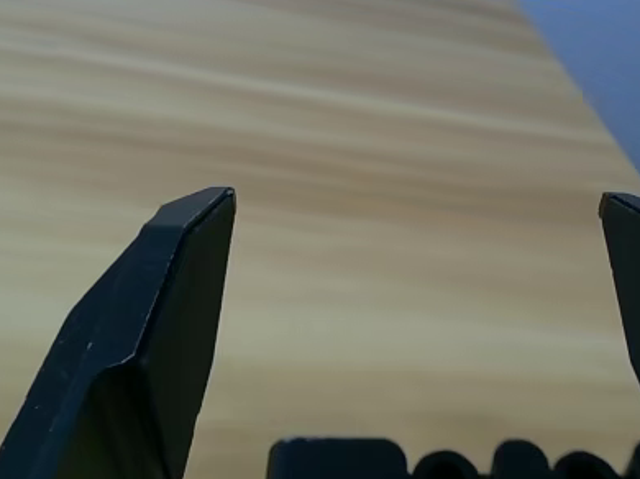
Q1. The spot at pixel x=460, y=351: more than 0.4 meters from the lens or not? Yes or no?
A1. no

Q2. what is distance of the spot at pixel x=588, y=346 to the camera
A2. 0.291 meters

Q3. Which one's nearer, the spot at pixel x=61, y=466 or the spot at pixel x=539, y=205?
A3. the spot at pixel x=61, y=466

